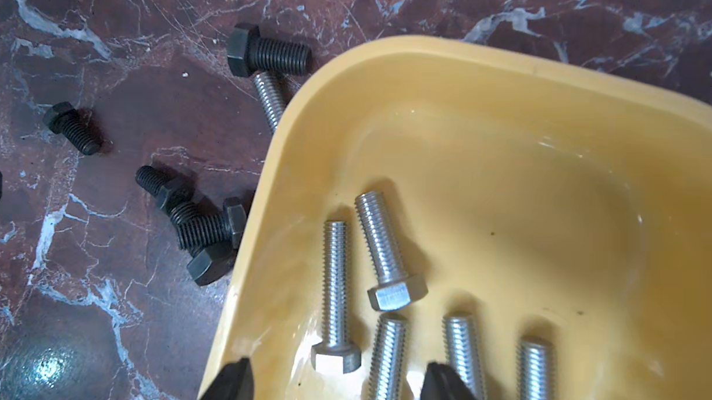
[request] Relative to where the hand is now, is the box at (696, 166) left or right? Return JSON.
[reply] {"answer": "right"}
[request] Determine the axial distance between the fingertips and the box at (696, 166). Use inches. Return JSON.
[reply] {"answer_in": 1.9}
